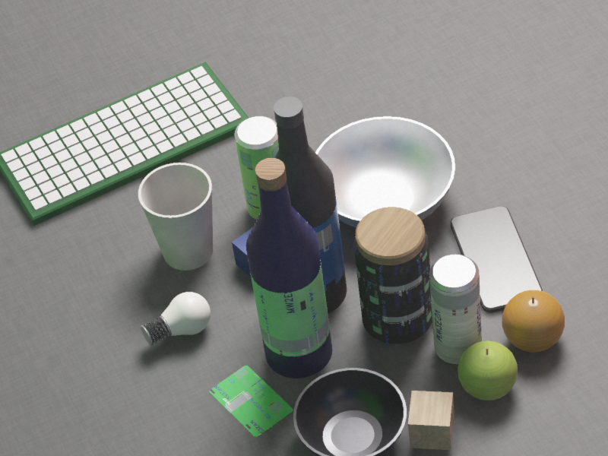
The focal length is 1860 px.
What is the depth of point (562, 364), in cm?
205.0
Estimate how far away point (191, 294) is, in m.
2.107
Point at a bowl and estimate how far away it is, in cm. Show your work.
Position in the image: (349, 413)
Opposite edges: (293, 411), (406, 411)
Size in pixels = 406 - 293 = 113 px
True size ≈ 12.0 cm
Distance from the camera = focal length × true size / size in pixels = 1860 × 12.0 / 113 = 197.5 cm
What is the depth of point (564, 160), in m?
2.251
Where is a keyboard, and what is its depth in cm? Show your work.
Position in the image: (120, 143)
Opposite edges: (12, 191), (229, 92)
Size in pixels = √((229 - 12)² + (191 - 92)²) = 239 px
True size ≈ 30.1 cm
Distance from the camera = focal length × true size / size in pixels = 1860 × 30.1 / 239 = 234.3 cm
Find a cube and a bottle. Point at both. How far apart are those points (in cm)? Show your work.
Cube: at (431, 420), depth ≈ 196.3 cm
Bottle: at (287, 280), depth ≈ 194.5 cm
Gap in the image plane ≈ 21.2 cm
Depth gap = 196.3 - 194.5 = 1.8 cm
Distance = √(gap in the image plane² + depth gap²) = √(21.2² + 1.8²) = 21.3 cm
